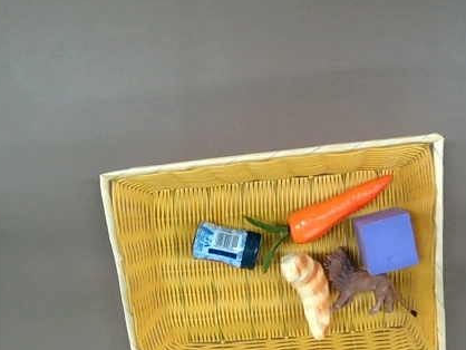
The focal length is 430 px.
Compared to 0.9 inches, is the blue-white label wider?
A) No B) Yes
B
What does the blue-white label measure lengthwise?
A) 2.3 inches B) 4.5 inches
A
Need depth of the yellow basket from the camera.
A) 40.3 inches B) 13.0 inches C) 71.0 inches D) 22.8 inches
D
